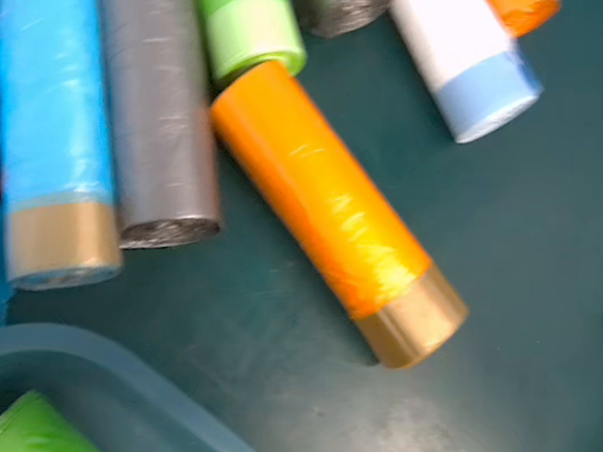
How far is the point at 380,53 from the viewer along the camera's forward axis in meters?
0.326

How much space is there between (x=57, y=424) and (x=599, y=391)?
271 mm

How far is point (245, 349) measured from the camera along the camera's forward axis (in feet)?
0.915

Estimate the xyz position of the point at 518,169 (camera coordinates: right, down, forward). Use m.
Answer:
(0.128, -0.032, 0.334)

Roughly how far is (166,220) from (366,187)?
90 millimetres

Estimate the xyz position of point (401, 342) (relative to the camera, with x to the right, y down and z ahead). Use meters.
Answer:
(0.045, 0.048, 0.263)

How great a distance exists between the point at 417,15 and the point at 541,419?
0.686 ft

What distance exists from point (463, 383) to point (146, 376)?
0.171 meters

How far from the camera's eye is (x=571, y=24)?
1.196 ft

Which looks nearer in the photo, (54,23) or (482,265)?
(54,23)

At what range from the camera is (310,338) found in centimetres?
28.7

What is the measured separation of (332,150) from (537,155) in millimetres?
147

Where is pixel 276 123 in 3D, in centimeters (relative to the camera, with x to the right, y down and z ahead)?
(-1.1, -4.4, 26.3)

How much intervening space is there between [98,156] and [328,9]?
0.133m

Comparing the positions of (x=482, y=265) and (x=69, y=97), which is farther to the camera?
(x=482, y=265)

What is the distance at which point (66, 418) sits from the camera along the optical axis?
0.834 feet

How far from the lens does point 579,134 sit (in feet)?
1.144

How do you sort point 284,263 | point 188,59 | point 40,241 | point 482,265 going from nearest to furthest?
point 40,241 → point 188,59 → point 284,263 → point 482,265

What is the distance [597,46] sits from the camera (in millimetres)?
367

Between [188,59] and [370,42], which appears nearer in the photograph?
[188,59]

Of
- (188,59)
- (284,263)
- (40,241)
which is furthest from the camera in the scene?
(284,263)

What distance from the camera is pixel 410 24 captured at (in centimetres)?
30.4

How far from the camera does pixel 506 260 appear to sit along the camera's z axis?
0.320 metres
